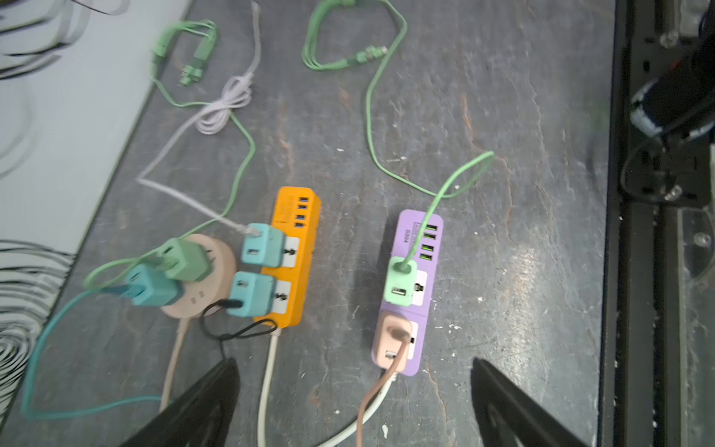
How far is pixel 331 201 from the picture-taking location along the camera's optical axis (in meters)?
0.338

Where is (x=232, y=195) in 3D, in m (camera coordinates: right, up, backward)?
(-0.181, 0.044, -0.369)

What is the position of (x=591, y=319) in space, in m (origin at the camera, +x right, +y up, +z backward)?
(0.241, -0.088, -0.253)

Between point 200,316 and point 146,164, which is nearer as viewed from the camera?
point 200,316

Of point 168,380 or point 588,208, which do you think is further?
point 168,380

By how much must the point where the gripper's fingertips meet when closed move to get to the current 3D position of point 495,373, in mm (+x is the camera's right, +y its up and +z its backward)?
(46, 7, 13)

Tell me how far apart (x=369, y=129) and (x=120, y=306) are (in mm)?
432

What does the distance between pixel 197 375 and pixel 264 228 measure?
8.27 inches

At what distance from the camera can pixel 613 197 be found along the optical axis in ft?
0.903

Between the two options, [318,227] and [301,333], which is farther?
[318,227]

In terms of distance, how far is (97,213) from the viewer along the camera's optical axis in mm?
416

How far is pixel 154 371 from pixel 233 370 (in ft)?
1.148

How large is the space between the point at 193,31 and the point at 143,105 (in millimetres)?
160

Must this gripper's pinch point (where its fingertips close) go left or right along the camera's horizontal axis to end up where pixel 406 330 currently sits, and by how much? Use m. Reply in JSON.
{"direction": "right", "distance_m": 0.053}

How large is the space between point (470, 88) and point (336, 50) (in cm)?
21.5

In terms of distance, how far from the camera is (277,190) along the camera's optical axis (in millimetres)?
358

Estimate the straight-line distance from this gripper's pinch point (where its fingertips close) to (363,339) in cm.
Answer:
20.8

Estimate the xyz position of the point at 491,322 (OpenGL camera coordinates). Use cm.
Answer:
(14.7, -9.6, -26.9)

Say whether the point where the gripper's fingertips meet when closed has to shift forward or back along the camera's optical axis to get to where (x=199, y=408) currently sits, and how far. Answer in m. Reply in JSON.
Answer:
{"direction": "back", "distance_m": 0.023}

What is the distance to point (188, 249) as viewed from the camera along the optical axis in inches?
11.37

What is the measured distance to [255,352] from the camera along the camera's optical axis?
0.309m

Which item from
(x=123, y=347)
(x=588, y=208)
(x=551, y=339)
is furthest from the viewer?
(x=123, y=347)

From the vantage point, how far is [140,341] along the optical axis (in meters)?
0.343

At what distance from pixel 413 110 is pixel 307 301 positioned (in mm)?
280

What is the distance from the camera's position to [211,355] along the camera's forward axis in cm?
31.9

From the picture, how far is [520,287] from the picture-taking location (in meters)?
0.272

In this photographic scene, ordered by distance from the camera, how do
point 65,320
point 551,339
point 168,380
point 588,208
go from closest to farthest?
point 551,339 < point 588,208 < point 168,380 < point 65,320
